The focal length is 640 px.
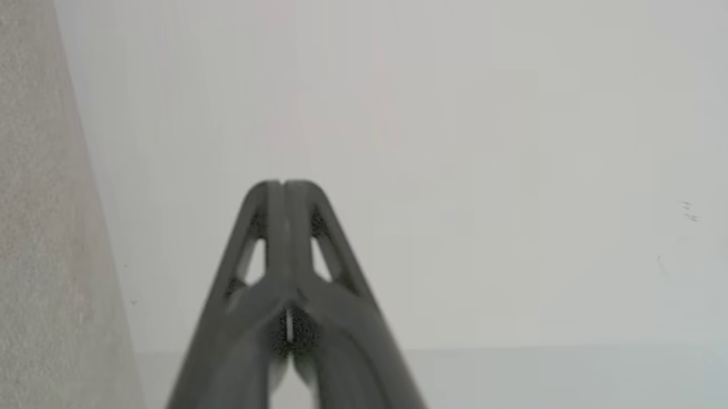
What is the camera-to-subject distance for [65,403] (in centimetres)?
37.8

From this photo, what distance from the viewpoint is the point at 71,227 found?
37.6 cm

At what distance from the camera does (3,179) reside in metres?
0.28

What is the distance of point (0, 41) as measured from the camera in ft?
0.89

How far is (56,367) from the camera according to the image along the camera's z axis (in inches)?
14.18
